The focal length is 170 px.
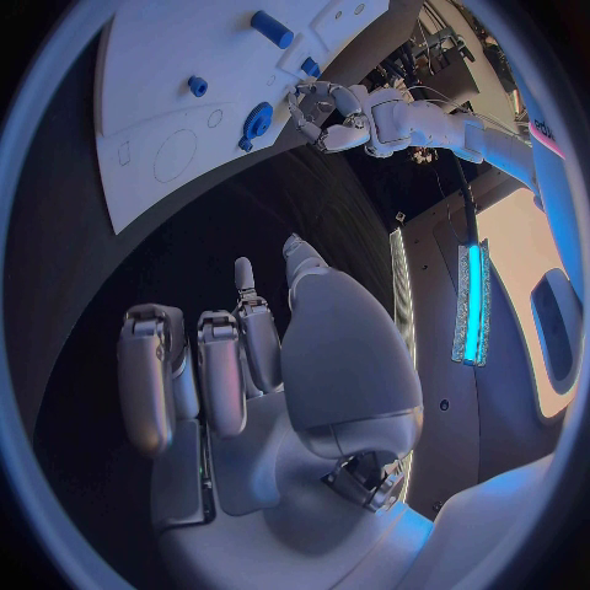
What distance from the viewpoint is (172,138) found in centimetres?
14.3

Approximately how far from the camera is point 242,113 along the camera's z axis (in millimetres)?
217

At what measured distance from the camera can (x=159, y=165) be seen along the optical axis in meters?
0.15

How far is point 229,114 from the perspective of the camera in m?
0.20

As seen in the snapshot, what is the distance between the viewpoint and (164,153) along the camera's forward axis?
0.15 metres

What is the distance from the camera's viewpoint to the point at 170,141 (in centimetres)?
14.3
